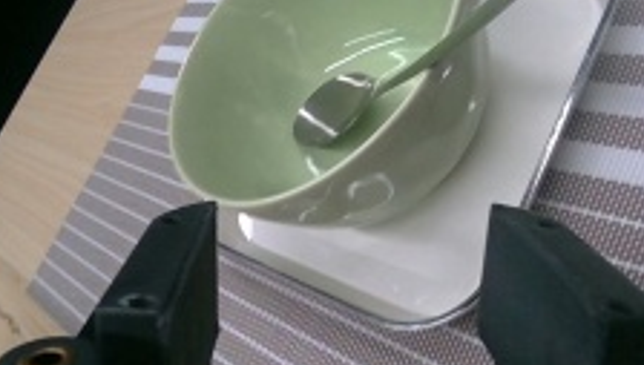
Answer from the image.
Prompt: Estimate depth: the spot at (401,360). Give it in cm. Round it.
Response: 22 centimetres.

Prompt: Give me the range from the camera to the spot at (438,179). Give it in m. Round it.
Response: 0.22 metres.

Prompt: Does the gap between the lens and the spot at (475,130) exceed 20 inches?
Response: No.

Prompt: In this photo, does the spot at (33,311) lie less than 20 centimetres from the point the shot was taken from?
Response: No.

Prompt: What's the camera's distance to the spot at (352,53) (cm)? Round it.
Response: 27 centimetres.

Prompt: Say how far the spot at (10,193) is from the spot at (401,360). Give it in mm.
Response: 374 millimetres.

